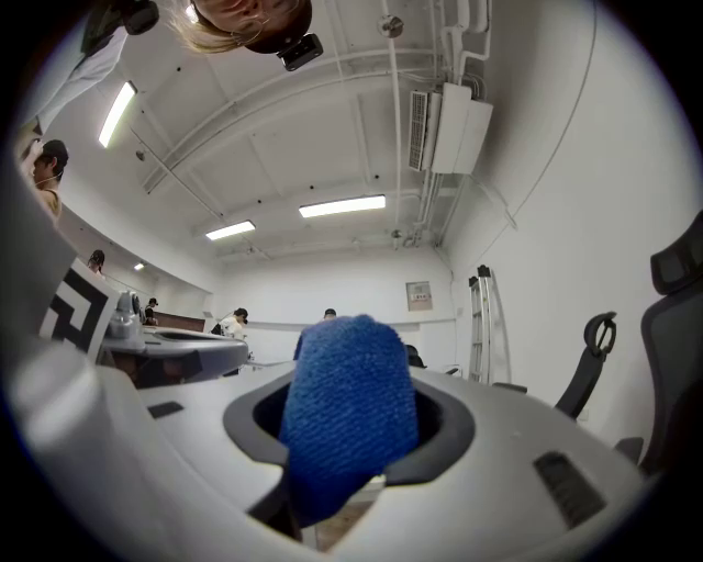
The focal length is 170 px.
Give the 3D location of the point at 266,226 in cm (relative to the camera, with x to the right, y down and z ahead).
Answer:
(-186.2, -112.1, 329.2)

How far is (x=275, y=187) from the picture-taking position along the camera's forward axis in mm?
2543

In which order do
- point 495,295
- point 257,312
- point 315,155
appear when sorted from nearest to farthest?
point 495,295
point 315,155
point 257,312

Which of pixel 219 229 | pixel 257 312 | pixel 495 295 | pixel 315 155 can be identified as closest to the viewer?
pixel 495 295

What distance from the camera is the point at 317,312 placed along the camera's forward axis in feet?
11.064

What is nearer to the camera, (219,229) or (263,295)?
(219,229)

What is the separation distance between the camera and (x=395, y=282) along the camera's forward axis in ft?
10.829

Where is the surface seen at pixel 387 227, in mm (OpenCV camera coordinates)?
(740, -1035, 3284)

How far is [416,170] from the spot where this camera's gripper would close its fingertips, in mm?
2314

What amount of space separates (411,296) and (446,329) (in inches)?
36.51

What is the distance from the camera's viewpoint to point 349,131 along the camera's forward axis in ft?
5.679

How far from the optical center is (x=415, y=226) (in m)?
3.018

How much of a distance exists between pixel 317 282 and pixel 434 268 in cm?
253.6

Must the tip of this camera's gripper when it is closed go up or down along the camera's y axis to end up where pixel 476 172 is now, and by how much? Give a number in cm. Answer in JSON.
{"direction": "up", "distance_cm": 149.7}

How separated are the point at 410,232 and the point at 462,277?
1.343 metres

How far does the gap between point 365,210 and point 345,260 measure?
122.4 cm

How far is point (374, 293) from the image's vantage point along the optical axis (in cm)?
330.7

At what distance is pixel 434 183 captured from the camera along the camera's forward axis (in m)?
2.146

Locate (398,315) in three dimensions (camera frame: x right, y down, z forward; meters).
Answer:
(0.899, 0.729, 3.057)

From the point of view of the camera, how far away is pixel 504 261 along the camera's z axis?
58.94 inches

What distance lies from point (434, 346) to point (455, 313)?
742mm

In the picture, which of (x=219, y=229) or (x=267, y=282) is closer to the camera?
(x=219, y=229)

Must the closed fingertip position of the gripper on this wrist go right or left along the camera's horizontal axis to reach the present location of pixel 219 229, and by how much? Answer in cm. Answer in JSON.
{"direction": "left", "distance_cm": 248.3}

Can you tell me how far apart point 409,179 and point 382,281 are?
6.465 ft

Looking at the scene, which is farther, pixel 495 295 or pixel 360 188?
pixel 360 188

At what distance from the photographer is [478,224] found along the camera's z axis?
1.962m

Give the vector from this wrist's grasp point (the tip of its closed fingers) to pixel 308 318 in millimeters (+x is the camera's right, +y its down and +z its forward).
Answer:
(-907, 817, 3253)
